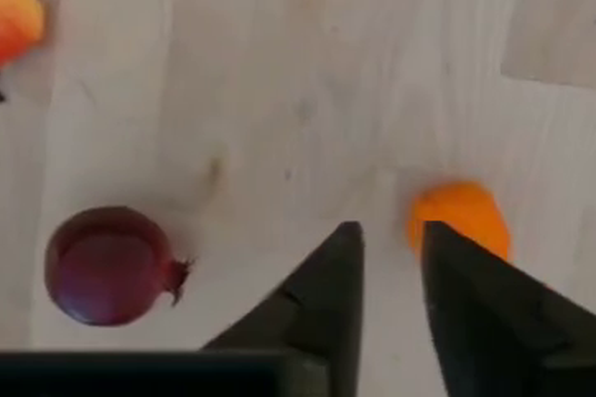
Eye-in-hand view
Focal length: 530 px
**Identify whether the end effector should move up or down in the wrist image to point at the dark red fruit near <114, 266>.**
Down.

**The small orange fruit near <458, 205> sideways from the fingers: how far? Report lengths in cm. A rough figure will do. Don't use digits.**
Right four centimetres.

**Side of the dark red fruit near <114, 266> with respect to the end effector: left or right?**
Left.

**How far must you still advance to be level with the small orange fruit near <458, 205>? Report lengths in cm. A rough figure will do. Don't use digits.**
Nine centimetres.

